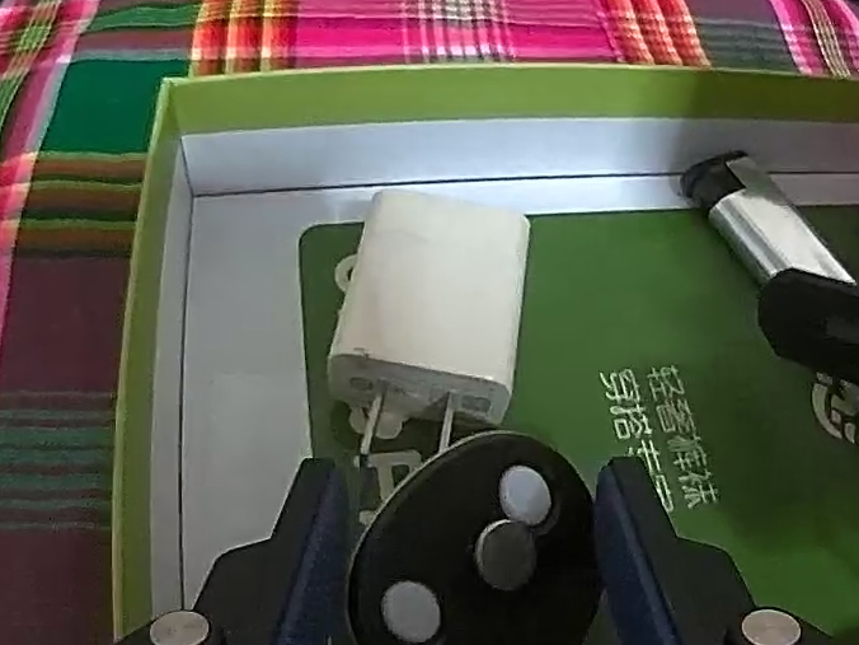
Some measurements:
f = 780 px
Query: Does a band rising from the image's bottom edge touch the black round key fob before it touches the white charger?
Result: Yes.
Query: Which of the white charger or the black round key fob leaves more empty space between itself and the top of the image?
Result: The black round key fob.
